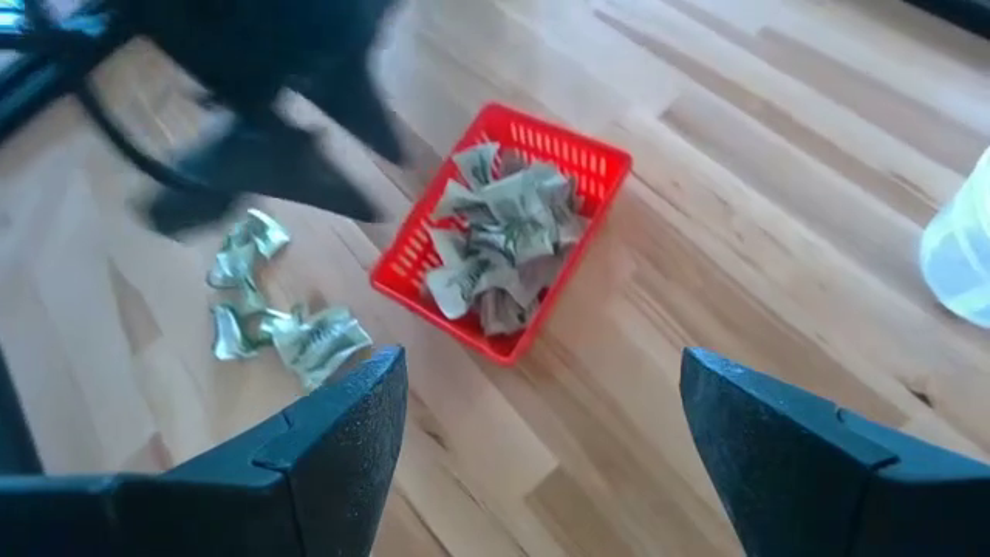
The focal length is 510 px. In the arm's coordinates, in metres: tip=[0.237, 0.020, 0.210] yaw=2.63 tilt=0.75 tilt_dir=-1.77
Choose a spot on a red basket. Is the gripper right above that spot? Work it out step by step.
Red basket: at (585, 160)
Where the gripper would land: (625, 428)
Gap right in the image ~ -0.010 m
Gap up in the image ~ 0.171 m
Image right, in the arm's axes = (cos(yaw), sin(yaw)) = (cos(2.63), sin(2.63)) = (-0.872, 0.490)
Image up, in the arm's axes = (-sin(yaw), cos(yaw)) = (-0.490, -0.872)
Move = gap right * image right + gap up * image up = -0.010 * (-0.872, 0.490) + 0.171 * (-0.490, -0.872) = (-0.075, -0.154) m
Goal = tip + move = (0.237, 0.020) + (-0.075, -0.154) = (0.162, -0.134) m
Distance to move = sqrt((-0.075)**2 + (-0.154)**2) = 0.171 m
Lined up (within 0.02 m)? 0.171 >= 0.02, so no
